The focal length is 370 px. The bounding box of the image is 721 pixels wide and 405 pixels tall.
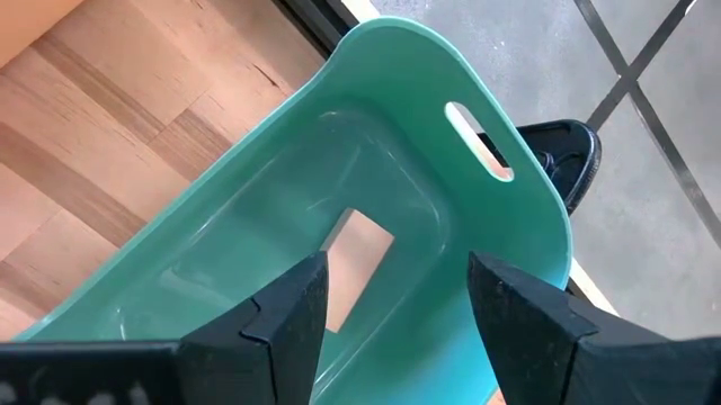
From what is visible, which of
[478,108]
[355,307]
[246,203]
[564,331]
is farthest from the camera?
[355,307]

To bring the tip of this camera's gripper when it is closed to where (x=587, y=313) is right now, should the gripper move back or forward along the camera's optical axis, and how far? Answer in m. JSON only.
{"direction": "back", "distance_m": 0.043}

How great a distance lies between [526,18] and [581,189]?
1306 mm

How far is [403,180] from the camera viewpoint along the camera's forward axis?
0.216m

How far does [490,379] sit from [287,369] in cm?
11.9

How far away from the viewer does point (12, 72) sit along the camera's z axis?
0.153 metres

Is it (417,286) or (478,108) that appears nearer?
(478,108)

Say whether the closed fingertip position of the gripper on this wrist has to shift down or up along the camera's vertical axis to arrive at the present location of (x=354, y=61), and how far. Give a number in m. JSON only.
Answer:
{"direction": "up", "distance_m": 0.077}

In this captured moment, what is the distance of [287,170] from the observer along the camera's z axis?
0.633 ft

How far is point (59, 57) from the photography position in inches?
6.23

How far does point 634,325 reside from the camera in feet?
0.205

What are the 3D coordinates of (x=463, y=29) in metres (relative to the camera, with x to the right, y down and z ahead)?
(0.309, -0.559, 1.168)

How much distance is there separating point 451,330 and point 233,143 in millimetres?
148

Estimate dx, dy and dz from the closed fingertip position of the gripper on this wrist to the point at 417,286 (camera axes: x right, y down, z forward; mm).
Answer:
(20, 32, 113)

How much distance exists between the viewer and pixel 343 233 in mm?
192

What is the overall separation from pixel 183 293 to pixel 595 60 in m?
1.677

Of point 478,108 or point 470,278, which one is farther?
point 478,108

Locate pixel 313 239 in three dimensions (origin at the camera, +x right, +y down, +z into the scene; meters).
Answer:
(-0.029, 0.019, 0.201)

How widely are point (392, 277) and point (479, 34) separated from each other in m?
1.195

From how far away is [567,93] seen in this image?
4.431ft

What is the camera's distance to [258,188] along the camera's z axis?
0.188 metres

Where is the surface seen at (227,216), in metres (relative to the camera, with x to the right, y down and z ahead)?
(-0.071, 0.007, 0.184)

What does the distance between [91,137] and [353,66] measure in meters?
0.123

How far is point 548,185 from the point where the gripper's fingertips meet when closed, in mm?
89

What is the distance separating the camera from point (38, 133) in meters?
0.158

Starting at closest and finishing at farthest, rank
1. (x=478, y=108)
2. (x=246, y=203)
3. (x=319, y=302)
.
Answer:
(x=319, y=302)
(x=478, y=108)
(x=246, y=203)

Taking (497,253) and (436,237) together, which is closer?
(497,253)
